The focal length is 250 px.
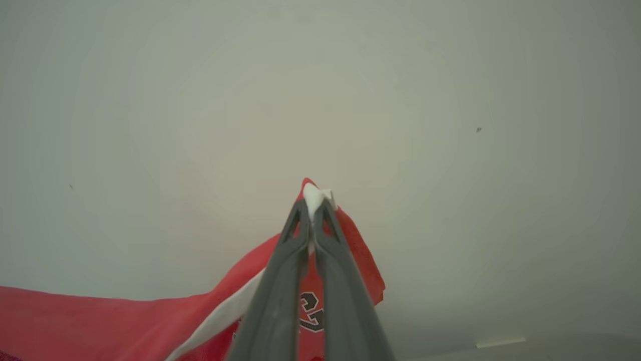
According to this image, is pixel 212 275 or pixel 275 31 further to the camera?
pixel 212 275

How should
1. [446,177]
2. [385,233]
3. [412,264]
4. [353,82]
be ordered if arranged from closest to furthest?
[353,82]
[446,177]
[385,233]
[412,264]

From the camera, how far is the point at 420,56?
0.952ft

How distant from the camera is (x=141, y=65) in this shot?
30.9 centimetres

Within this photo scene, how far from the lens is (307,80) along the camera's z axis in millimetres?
301

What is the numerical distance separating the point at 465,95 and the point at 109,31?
18.80 inches

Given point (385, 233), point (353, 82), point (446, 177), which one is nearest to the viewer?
point (353, 82)

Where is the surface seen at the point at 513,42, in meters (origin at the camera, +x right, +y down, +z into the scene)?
(0.232, -0.163, 0.285)

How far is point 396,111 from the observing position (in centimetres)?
31.0

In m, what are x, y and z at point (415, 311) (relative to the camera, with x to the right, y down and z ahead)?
(0.171, 0.234, 0.433)

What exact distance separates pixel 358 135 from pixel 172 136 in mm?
246

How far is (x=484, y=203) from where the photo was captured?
0.346 meters

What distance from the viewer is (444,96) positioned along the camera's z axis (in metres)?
0.303

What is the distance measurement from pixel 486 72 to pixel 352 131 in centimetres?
17.7

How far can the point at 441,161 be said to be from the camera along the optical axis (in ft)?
1.076

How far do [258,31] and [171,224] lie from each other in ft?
0.974

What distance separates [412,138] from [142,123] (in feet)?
1.164

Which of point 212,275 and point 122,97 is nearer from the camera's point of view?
point 122,97

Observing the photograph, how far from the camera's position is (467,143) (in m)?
0.320

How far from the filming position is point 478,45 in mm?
286

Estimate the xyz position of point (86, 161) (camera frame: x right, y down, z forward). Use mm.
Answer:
(-329, -25, 338)

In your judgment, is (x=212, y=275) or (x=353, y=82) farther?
(x=212, y=275)

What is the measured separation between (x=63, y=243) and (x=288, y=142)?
40.8 centimetres
